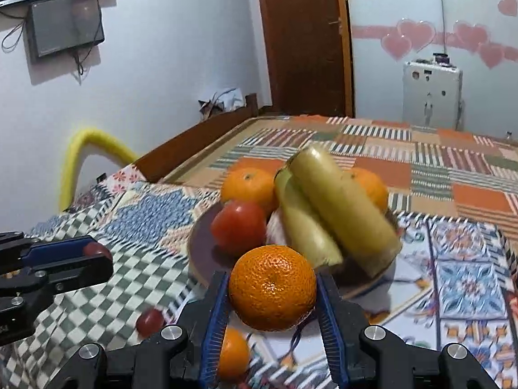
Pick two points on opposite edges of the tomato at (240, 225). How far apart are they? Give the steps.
Real size ≈ 4.8 cm
Edges: (214, 238), (265, 214)
Apparent size = sqrt((265 - 214)^2 + (238 - 214)^2) = 56 px
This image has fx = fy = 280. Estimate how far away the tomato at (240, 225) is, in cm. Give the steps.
Distance = focal length * real size / apparent size = 280 * 4.8 / 56 = 24.0 cm
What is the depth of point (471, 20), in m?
1.183
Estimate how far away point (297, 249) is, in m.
0.207
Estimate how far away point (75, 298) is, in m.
0.218
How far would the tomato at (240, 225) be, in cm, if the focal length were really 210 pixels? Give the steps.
Distance = focal length * real size / apparent size = 210 * 4.8 / 56 = 18.0 cm
